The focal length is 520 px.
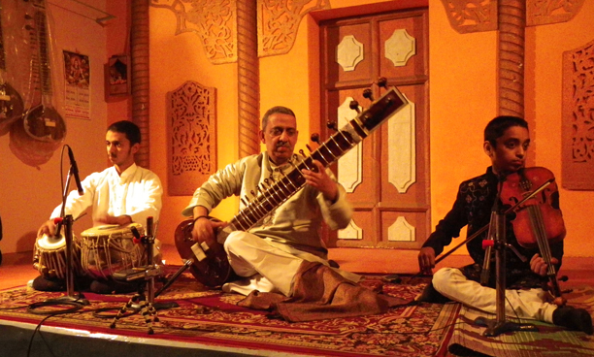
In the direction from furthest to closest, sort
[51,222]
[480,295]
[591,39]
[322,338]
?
[591,39]
[51,222]
[480,295]
[322,338]

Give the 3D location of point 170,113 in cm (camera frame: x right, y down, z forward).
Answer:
(-141, -72, 582)

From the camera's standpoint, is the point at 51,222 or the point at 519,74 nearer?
the point at 51,222

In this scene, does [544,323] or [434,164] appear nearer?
[544,323]

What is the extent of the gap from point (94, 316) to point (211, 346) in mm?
776

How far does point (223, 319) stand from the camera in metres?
2.38

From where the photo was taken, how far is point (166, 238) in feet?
19.0

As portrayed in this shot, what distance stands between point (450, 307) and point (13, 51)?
172 inches

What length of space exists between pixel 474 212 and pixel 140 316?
1693 millimetres

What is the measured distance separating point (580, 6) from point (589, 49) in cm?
36

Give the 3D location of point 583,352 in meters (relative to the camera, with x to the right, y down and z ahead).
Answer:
(1.00, 0.61, 1.83)

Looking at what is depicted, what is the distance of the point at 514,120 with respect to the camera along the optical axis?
2.53 metres

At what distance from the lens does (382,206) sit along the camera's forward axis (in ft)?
17.0

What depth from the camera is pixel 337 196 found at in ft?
8.70

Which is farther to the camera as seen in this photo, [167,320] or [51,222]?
[51,222]

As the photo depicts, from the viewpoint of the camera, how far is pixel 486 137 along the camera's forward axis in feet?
8.58

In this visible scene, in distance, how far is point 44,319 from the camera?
7.57ft

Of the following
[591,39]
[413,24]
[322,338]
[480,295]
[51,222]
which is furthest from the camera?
[413,24]

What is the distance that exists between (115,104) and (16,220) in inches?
68.1

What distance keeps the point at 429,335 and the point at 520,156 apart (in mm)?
987

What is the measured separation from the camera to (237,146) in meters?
5.46

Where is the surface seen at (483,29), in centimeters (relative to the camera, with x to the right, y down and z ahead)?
(160, -128, 448)

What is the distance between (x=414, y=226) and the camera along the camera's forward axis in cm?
505
